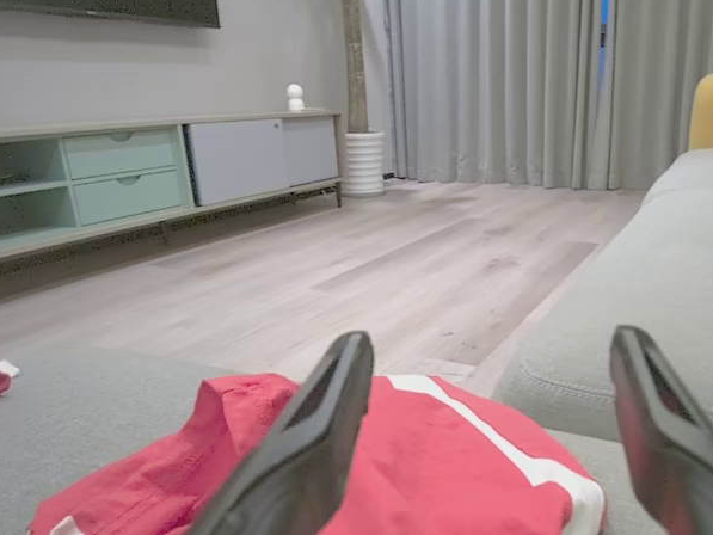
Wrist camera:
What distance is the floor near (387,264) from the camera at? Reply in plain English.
6.9 feet or so.
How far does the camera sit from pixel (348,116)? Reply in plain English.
Pixel (348,116) sits about 11.4 feet away.
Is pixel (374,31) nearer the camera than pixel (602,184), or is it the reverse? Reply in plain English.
I'd say pixel (602,184).
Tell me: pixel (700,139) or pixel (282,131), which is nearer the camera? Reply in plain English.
Looks like pixel (700,139).
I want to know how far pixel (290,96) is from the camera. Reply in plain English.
Its depth is about 10.3 feet.
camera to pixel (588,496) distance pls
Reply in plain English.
The camera is 0.8 feet from pixel (588,496).
